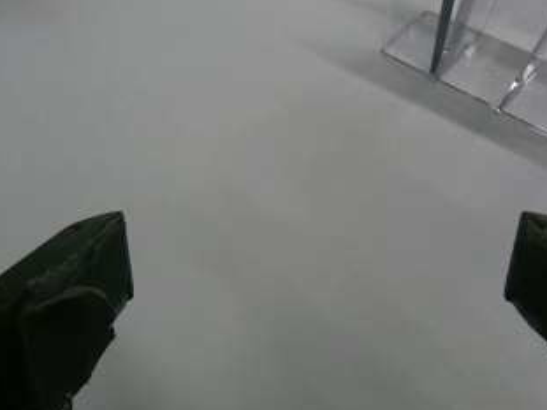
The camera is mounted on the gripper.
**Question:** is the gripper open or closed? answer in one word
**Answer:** open

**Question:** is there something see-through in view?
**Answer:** yes, there's a clear plastic divided holder.

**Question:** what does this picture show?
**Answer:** a pale, mostly bare surface with dark gripper fingers at the left and right edges and part of a clear plastic holder with dividers in the top right corner.

**Question:** Which has more distance from the camera: the surface at [387, 358] or the point near [442, 30]?
**Answer:** The point near [442, 30]

